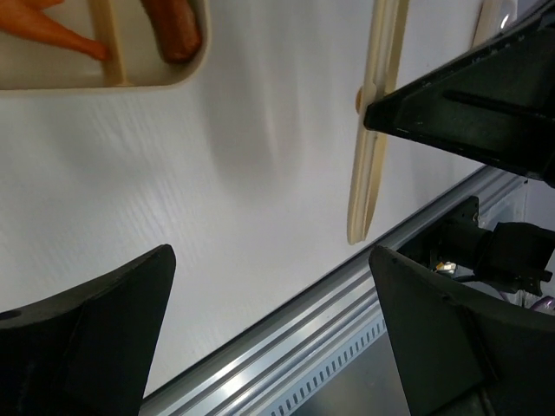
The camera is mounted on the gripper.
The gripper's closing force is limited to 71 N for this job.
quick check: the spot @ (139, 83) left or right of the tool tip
Left

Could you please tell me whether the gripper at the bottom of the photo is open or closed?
It is open.

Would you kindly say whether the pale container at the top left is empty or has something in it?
The pale container has orange items in it.

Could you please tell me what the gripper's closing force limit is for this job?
The closing force limit is 71 N.

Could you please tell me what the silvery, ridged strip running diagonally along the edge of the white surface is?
It appears to be a metal rail or frame along the edge of the table.

